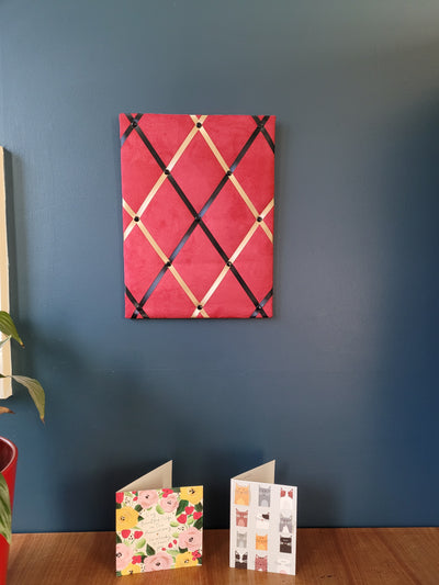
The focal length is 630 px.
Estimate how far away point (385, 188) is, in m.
1.19
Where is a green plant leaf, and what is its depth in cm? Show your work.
Pixel: (33, 392)
Endpoints: (22, 375), (43, 422)
Span in the image = sqrt((43 - 22)^2 + (422 - 375)^2) = 51 px
Actual span ≈ 8.0 cm
Distance from the camera = focal length * actual span / span in the image = 630 * 8.0 / 51 = 98.8 cm
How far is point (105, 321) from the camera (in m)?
1.19
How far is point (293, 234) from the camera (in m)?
1.19
